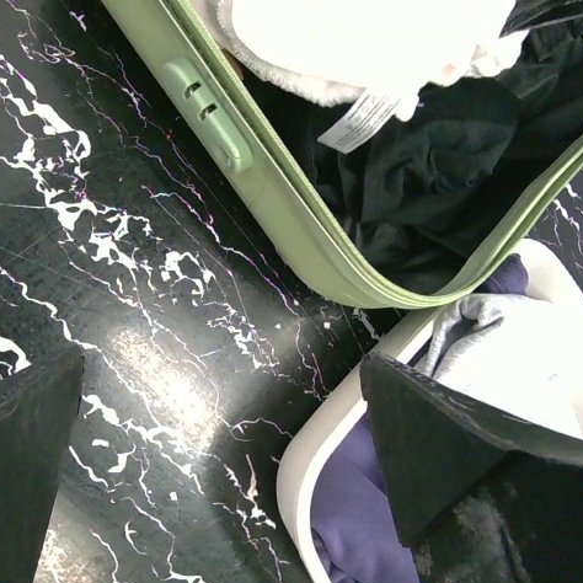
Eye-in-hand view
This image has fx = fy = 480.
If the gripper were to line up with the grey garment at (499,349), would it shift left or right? right
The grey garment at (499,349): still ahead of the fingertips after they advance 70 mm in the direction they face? yep
